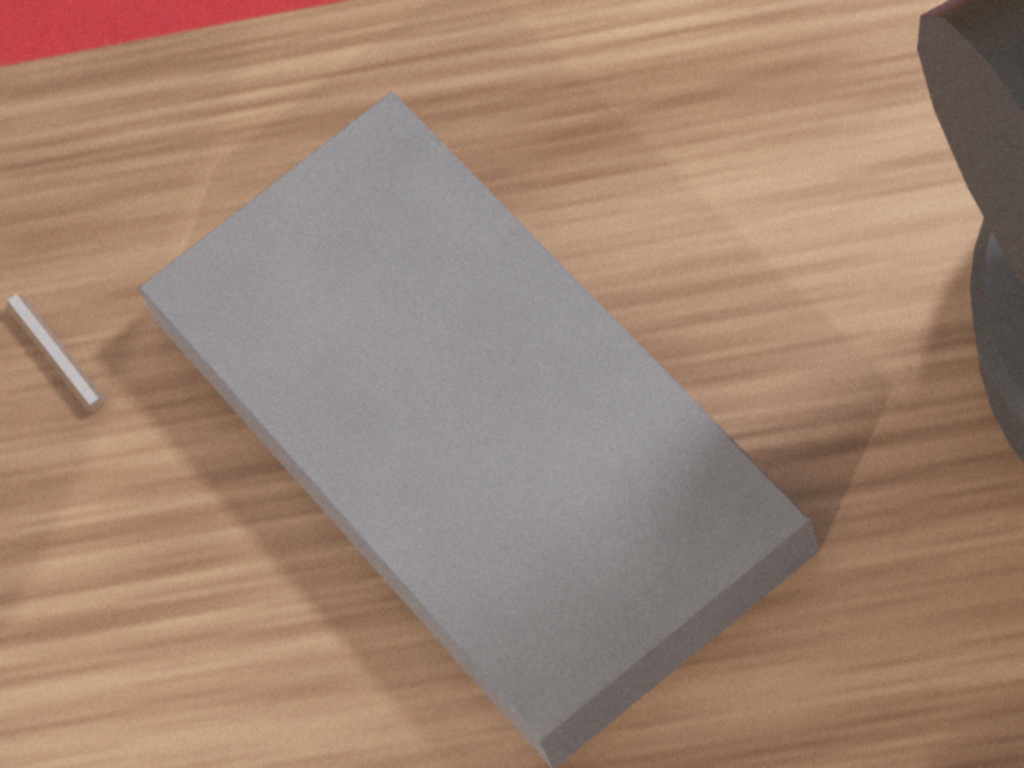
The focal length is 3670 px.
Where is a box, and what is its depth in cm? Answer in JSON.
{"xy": [479, 427], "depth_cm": 98.2}
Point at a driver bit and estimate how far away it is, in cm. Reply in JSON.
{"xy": [55, 353], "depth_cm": 103.7}
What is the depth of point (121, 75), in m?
1.083
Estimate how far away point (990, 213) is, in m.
0.908
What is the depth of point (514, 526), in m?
0.967
